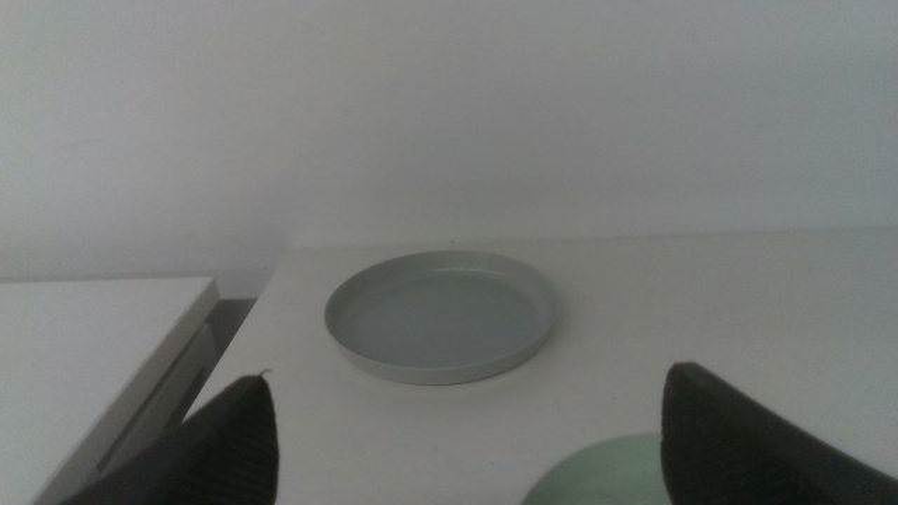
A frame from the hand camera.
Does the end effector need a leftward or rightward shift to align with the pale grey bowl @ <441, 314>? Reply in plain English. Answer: That's left.
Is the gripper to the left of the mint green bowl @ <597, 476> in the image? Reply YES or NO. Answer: YES.
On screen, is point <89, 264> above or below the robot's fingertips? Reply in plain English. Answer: In the camera image, point <89, 264> is above the robot's fingertips.
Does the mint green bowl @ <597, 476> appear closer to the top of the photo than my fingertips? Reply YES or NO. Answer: NO.
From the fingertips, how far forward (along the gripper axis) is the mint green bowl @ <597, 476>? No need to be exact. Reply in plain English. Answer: About 7 inches.
